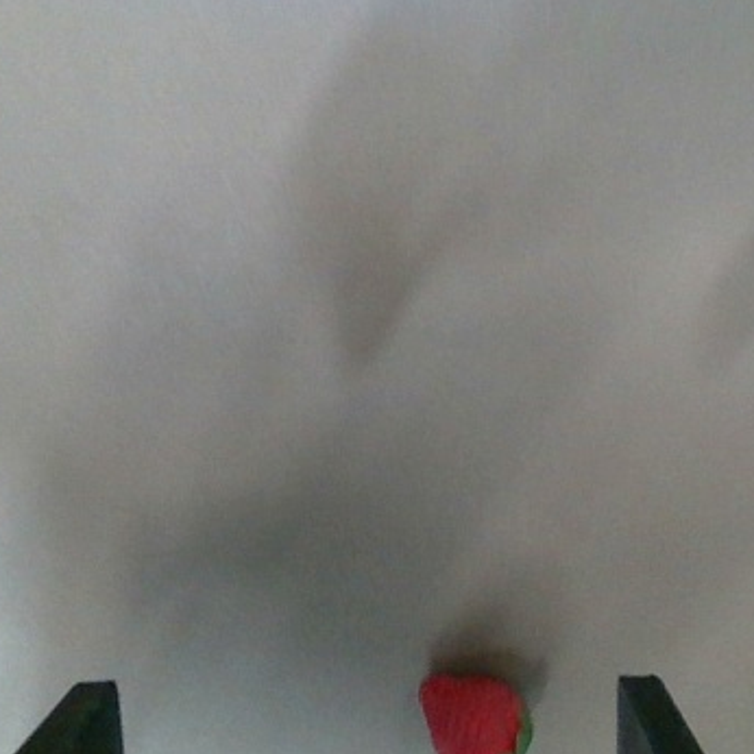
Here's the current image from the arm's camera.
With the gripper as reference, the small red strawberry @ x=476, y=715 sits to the right.
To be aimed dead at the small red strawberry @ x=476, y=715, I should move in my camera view down.
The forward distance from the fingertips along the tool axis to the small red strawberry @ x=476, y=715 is 8.4 centimeters.
